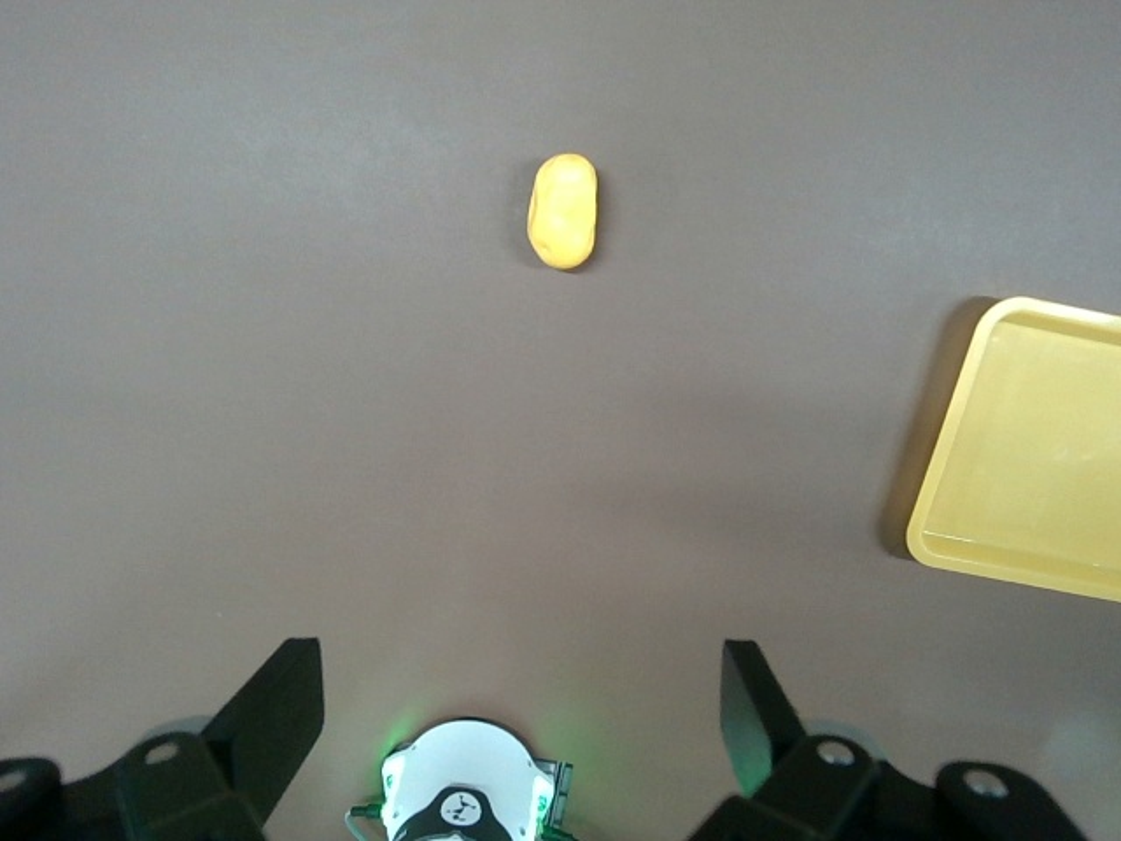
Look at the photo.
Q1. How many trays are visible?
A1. There is one tray.

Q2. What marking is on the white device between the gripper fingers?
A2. A round white logo on black

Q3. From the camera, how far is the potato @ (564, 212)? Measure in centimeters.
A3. roughly 55.2 centimetres

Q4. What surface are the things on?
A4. They are on a plain, smooth grey surface.

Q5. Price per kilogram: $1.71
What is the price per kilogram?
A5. $1.71 per kilogram

